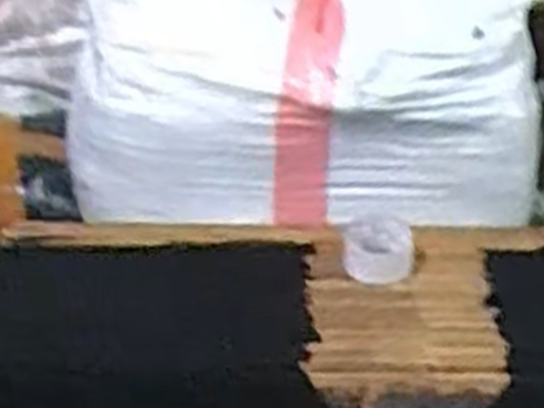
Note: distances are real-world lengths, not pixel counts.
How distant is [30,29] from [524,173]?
926mm

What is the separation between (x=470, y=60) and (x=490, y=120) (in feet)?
0.304

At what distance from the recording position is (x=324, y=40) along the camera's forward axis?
56.06 inches

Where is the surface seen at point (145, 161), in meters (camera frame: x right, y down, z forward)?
(-0.155, -0.052, 1.489)

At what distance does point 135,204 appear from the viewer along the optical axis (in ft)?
5.026

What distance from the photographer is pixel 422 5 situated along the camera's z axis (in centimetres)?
145.5

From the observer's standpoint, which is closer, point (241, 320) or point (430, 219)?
point (241, 320)

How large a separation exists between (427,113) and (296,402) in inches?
15.40

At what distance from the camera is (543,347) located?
1359 mm

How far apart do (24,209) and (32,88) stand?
1.067 feet

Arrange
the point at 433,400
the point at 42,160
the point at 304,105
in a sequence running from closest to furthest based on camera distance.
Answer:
the point at 433,400 < the point at 304,105 < the point at 42,160

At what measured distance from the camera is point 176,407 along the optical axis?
1.355m

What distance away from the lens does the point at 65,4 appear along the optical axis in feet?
6.284

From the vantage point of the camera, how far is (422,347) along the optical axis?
1.343 meters

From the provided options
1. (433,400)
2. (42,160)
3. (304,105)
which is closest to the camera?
(433,400)

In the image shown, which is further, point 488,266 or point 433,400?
point 488,266

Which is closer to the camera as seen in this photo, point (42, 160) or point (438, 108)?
point (438, 108)

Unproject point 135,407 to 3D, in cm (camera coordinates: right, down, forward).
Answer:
(-15.4, 23.0, 136.6)

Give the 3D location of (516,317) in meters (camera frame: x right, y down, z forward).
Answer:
(0.290, 0.135, 1.401)

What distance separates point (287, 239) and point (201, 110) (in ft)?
0.622

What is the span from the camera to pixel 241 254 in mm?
1413

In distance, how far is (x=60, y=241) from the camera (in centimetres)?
150.4

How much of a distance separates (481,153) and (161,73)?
0.404 m
